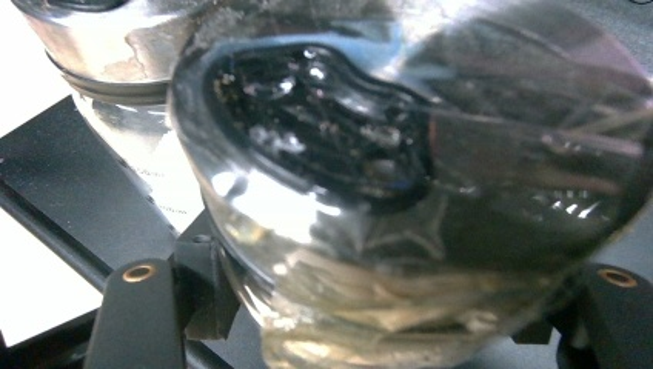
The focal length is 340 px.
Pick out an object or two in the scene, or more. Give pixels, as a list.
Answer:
- dark-filled glass jar [416, 208]

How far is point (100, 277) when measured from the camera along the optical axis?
0.553 feet

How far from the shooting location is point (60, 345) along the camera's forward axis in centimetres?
6.4

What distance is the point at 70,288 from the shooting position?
174 mm

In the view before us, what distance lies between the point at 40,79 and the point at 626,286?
1.212 ft

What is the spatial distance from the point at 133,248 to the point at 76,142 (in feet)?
0.311

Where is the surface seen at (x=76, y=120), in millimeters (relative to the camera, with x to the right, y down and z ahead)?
(-170, -43, 227)

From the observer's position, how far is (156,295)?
0.200 feet

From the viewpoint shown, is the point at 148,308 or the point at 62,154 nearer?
the point at 148,308

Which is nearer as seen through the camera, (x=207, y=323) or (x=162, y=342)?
(x=162, y=342)

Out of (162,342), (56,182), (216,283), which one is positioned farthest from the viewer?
(56,182)

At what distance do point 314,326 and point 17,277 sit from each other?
0.199 metres

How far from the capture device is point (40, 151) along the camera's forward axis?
21.1cm

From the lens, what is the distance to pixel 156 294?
61mm

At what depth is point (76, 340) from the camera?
6.5 cm

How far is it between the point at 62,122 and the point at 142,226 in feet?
0.363

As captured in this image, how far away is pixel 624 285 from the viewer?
6.4cm

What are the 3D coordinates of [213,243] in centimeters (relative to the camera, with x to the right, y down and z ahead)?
(-2.5, 1.3, 7.4)
